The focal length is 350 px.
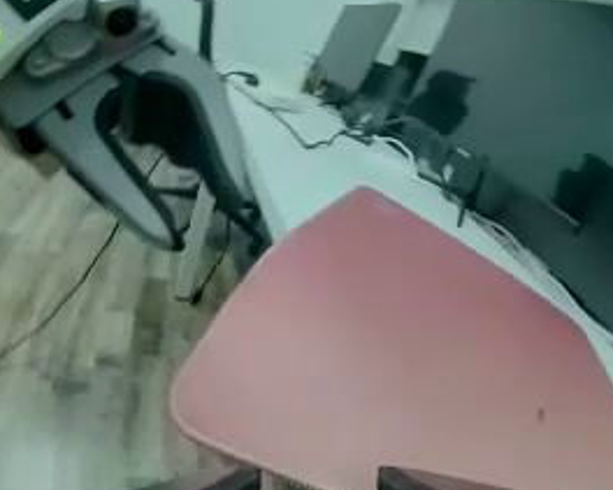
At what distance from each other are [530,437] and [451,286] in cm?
17.0

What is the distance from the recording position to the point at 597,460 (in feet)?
0.599

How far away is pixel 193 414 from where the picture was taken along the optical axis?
0.459ft

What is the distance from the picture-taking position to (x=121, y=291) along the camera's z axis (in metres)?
1.167

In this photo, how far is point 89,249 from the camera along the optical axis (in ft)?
4.177

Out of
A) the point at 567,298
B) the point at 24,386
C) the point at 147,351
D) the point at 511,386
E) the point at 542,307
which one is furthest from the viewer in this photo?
the point at 147,351

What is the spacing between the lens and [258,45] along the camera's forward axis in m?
2.331

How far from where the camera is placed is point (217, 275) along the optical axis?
1464mm

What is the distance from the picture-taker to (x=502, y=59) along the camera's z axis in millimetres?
622

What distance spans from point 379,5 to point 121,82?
4.556 feet

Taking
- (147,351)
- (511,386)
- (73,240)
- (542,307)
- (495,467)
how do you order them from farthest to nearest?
1. (73,240)
2. (147,351)
3. (542,307)
4. (511,386)
5. (495,467)

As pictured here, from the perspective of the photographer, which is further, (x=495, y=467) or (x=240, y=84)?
(x=240, y=84)

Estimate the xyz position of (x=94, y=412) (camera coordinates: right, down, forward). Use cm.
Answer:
(-55.2, 41.2, 76.7)

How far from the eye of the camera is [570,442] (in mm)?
190

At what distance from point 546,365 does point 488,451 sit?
0.173m

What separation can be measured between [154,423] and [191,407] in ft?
2.793

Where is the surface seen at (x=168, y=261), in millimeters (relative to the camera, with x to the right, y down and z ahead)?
(-570, 59, 1413)

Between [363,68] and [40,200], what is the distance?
145.2cm

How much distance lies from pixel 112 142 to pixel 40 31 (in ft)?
0.222

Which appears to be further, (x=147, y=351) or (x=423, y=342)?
(x=147, y=351)

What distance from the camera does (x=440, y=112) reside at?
779 mm

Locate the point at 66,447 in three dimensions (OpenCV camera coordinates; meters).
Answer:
(-0.579, 0.457, 0.662)

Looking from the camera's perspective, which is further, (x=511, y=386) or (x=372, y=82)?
(x=372, y=82)
